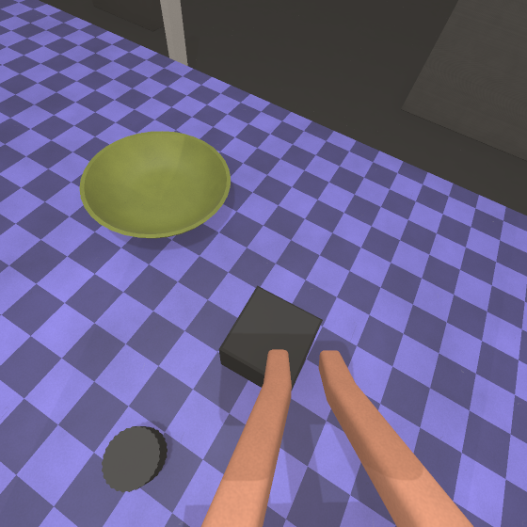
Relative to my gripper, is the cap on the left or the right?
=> Left, as far as I can tell.
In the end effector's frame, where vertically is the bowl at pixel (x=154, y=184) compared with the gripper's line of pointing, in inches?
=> Roughly 2.6 inches up.
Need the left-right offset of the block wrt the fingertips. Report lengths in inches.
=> Probably 0.7 inches to the left.
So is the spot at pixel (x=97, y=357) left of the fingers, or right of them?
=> left
